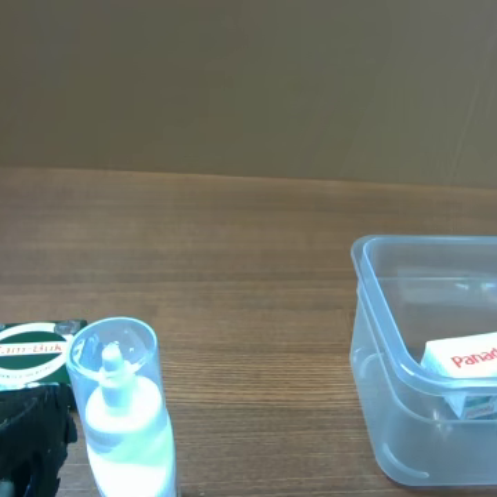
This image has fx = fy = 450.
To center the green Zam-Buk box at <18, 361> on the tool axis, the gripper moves 17.0 centimetres to the left and 11.4 centimetres down.
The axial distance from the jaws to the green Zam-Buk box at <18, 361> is 15.0 centimetres.
